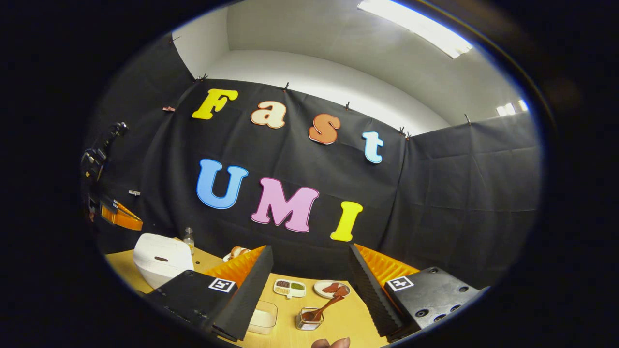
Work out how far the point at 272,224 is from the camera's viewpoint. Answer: 84.9 centimetres, roughly.
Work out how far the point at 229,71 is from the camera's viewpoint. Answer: 89.4 centimetres, roughly.
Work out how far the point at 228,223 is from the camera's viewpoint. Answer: 79.9 centimetres, roughly.
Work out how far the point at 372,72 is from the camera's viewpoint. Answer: 163.7 centimetres, roughly.
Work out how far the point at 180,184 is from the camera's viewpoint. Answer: 71.9 centimetres, roughly.
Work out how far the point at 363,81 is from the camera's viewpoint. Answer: 151.5 centimetres, roughly.
